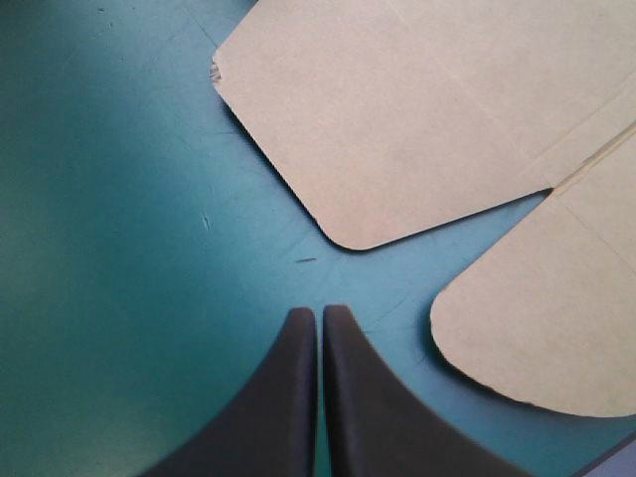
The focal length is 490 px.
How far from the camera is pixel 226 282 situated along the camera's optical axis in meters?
0.222

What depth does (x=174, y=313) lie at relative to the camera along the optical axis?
0.218 meters

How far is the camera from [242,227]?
0.755 feet

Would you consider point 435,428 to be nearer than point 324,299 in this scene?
Yes

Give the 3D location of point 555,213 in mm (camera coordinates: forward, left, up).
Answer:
(228, -111, 0)

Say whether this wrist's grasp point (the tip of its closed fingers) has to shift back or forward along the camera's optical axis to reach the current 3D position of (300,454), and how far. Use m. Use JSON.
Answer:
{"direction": "back", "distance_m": 0.058}

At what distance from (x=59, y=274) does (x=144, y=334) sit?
0.162ft

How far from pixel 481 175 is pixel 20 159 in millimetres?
224

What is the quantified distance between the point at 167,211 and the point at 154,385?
0.078 m

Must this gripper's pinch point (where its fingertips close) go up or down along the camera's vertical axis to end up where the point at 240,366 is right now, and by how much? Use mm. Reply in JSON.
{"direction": "down", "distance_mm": 34}

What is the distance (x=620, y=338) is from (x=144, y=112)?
24.2 cm

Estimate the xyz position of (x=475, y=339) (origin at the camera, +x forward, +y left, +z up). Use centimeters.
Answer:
(21.1, -6.9, -5.4)

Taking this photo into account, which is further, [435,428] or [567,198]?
[567,198]

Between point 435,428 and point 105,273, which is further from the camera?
point 105,273

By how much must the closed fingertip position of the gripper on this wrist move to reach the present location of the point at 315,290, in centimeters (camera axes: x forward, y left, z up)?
(10.0, 0.1, -0.3)

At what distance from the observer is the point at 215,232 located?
0.230 metres

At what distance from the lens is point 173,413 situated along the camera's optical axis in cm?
20.5

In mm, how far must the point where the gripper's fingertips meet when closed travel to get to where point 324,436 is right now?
100

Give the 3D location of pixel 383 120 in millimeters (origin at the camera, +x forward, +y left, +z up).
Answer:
(245, -34, 47)

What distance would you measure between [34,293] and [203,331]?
3.11 inches

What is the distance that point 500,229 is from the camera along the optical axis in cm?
22.7

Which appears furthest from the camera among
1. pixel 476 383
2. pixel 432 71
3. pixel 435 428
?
pixel 432 71

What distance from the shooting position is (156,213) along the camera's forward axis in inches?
9.18

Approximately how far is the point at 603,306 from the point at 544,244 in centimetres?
3.5

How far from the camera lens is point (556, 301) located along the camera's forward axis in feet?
0.707

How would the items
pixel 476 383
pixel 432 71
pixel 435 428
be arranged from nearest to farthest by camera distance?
pixel 435 428, pixel 476 383, pixel 432 71

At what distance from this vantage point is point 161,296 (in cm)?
22.1
